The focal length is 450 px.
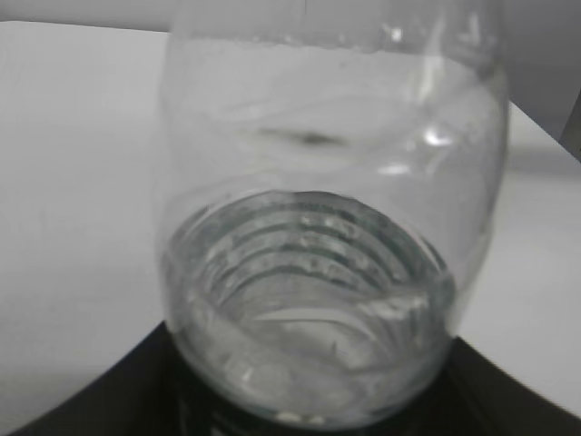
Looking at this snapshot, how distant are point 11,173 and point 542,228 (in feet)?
0.961

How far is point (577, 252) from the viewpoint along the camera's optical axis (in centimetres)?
22.4

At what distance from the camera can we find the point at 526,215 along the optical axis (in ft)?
0.825

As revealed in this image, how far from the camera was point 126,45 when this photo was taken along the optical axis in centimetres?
47.8

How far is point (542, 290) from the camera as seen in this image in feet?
0.653

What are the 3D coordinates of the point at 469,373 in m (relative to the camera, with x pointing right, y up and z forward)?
(0.033, -0.031, 0.082)

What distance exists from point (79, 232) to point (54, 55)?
0.310m

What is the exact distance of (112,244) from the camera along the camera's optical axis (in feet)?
0.669

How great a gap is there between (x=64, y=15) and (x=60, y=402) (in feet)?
1.805

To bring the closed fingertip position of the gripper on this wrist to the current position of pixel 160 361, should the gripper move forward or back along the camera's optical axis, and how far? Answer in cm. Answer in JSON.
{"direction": "back", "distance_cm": 3.2}

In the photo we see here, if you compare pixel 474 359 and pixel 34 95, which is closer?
pixel 474 359

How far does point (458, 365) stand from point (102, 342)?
12.0 cm

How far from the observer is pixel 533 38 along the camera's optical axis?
0.505 meters

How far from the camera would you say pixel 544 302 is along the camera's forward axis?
19.3 centimetres

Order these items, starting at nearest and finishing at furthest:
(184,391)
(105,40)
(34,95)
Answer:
(184,391) < (34,95) < (105,40)

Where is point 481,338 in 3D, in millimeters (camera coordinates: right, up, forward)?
(74, -52, 173)

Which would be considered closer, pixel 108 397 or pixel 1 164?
pixel 108 397

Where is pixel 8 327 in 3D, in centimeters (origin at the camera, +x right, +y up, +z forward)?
(-9.9, -4.4, 15.9)

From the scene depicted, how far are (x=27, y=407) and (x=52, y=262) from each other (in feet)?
0.224

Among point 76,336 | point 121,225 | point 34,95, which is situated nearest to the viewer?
point 76,336

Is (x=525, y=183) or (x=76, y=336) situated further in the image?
(x=525, y=183)

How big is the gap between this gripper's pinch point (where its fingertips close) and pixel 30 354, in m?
0.095

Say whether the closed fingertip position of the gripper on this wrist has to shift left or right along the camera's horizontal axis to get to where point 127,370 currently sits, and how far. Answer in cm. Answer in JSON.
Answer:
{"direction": "left", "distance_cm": 3.3}

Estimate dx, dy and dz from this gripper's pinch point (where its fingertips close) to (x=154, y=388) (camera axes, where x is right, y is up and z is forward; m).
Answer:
(-0.027, 0.002, -0.038)

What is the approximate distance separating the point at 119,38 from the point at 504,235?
1.470 feet

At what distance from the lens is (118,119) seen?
32.7cm

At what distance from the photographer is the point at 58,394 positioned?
0.138 m
